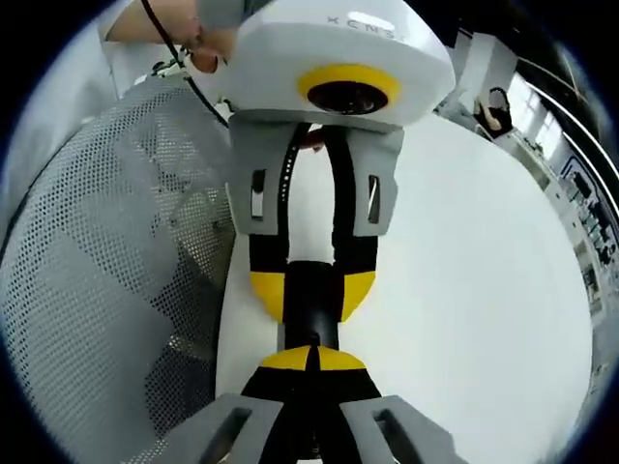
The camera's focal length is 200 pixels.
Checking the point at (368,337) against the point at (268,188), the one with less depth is the point at (268,188).
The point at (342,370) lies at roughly 7.8cm from the camera.
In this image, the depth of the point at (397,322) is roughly 15.7cm.
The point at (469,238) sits 21.5cm from the camera.
